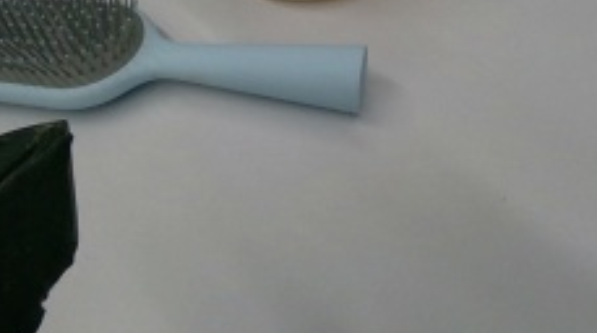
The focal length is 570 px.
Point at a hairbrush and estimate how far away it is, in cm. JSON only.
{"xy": [40, 37], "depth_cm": 27.7}
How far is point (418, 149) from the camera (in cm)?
24.6
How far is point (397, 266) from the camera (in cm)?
21.2
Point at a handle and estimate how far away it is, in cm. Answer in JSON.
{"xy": [311, 74], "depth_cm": 25.2}
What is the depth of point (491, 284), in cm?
20.4
